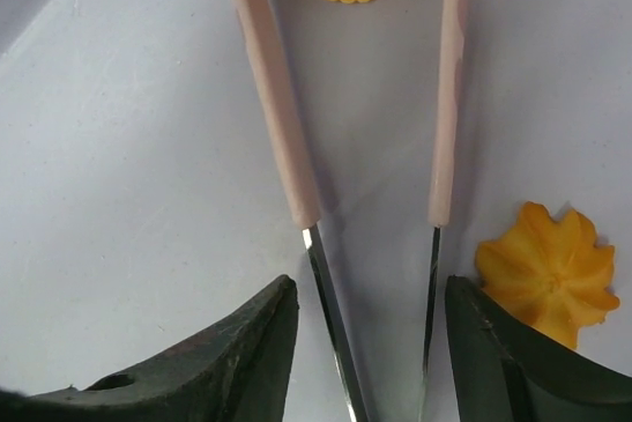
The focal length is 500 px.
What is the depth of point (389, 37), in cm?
14.4
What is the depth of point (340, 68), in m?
0.147
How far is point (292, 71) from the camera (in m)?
0.148
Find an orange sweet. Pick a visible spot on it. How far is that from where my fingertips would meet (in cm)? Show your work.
Where the fingertips would meet: pixel (374, 286), depth ≈ 14.9 cm
Orange sweet: pixel (544, 268), depth ≈ 14.1 cm
Forward = object depth - fingertip depth = 14.1 - 14.9 = -0.8 cm
Right of the fingertips ≈ 4.8 cm
Down from the fingertips ≈ -0.6 cm
Total distance = √(forward² + right² + down²) = √((-0.8)² + 4.8² + (-0.6)²) = 4.9 cm
